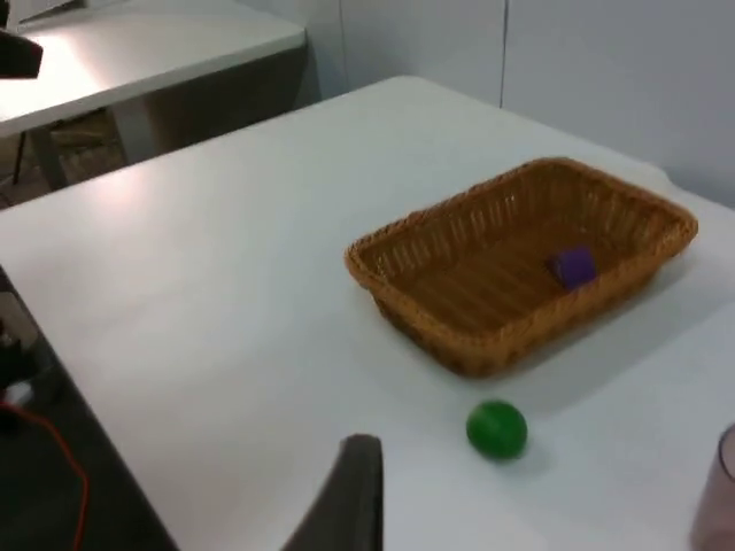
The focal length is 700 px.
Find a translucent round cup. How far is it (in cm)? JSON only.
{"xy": [713, 533], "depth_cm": 42.2}
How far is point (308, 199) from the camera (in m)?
0.86
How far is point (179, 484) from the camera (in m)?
0.53
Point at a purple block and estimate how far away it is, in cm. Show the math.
Location: (572, 264)
Edge pixels: (556, 275), (592, 259)
Apparent span = √((592 − 556)² + (275 − 259)²) = 39 px
True span ≈ 3.7 cm
Depth = focal length × true span ÷ apparent span = 700 × 3.7 ÷ 39 = 66.4 cm
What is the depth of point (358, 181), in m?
0.89
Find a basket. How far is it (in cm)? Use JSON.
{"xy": [457, 274], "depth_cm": 70.2}
